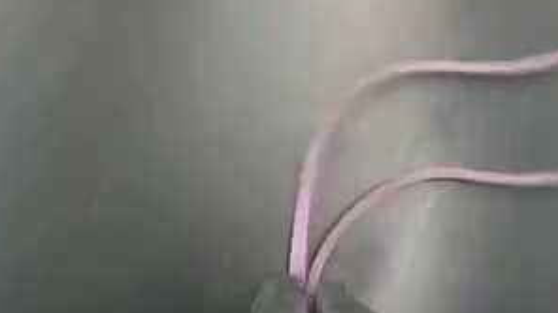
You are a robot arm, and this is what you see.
What depth does the camera see the spot at pixel x=338, y=121 at? Reply in plain English.
Answer: Looks like 10.7 cm.
How far is the spot at pixel x=504, y=153 from where the picture was taken? Reply in plain English.
Answer: The camera is 10.9 cm from the spot at pixel x=504, y=153.
I need the actual distance from the spot at pixel x=459, y=244 to the spot at pixel x=504, y=153, not the on-screen one. Reply in plain English.
Answer: I'd say 1.8 cm.
Need depth of the spot at pixel x=32, y=247 from the camera. Reply in plain English.
Answer: Its depth is about 9.8 cm.
Distance between the spot at pixel x=32, y=247 and the spot at pixel x=136, y=210 please
Reply in plain English.
Answer: Looks like 1.8 cm.
Is the separation between the spot at pixel x=136, y=210 and the camera under 8 cm? Reply YES or NO.
Answer: NO
Report the depth value at the spot at pixel x=206, y=296. Reply in plain English.
Answer: 9.9 cm.
Tell me the distance between the spot at pixel x=396, y=242 and the spot at pixel x=338, y=121. Reply in plain English.
Answer: Best guess: 2.3 cm.
